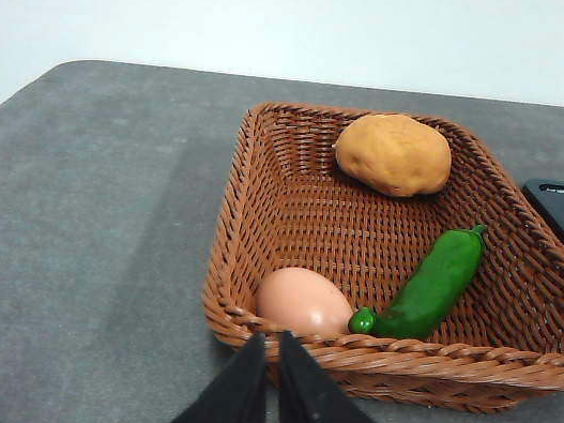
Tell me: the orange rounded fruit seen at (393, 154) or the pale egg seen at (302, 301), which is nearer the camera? pale egg
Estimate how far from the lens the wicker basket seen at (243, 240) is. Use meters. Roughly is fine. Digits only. 0.27
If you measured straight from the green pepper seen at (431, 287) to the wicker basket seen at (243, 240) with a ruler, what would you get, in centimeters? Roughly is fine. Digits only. 11
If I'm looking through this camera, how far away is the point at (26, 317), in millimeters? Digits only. 270
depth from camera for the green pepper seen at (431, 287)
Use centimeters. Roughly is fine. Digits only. 27
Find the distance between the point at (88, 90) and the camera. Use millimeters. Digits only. 591
